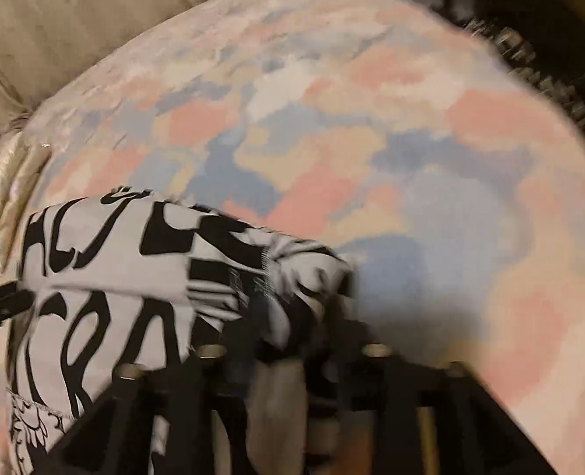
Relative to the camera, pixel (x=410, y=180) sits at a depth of 220 millimetres.
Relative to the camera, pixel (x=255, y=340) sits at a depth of 85 millimetres.
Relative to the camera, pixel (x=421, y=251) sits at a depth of 189 millimetres.
